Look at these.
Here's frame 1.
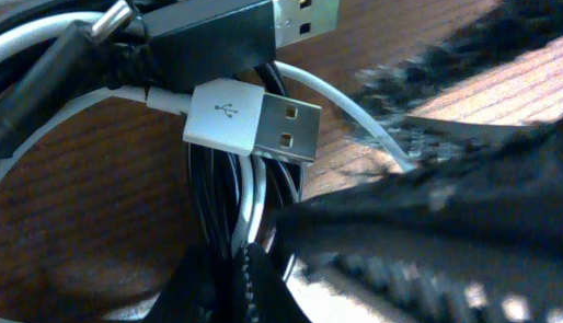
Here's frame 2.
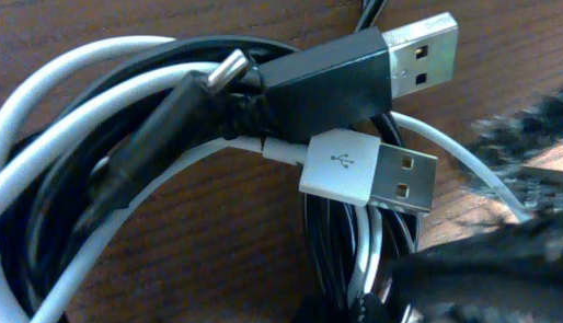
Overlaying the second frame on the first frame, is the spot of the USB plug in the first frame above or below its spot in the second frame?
above
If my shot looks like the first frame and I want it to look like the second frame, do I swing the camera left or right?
left
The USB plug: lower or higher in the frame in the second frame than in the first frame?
lower
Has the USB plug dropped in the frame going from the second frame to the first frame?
no
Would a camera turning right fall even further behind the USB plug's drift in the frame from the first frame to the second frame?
no
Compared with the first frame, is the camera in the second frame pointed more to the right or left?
left
